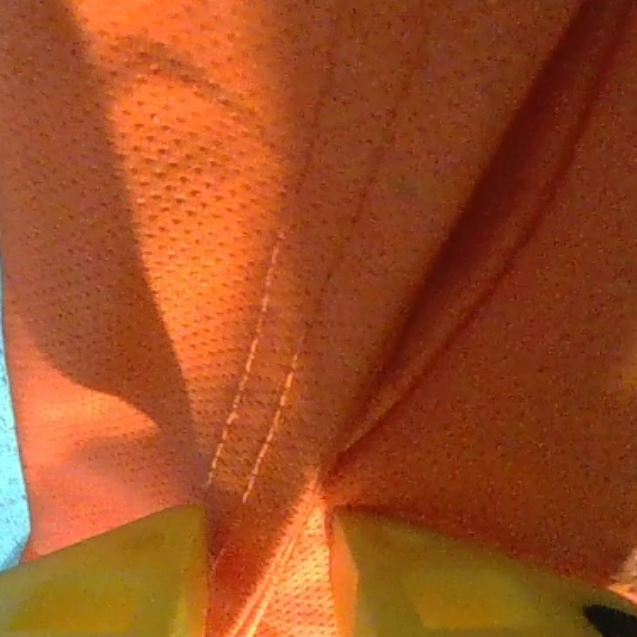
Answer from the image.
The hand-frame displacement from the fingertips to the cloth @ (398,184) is 1.3 cm right, 5.2 cm up and 0.2 cm back.
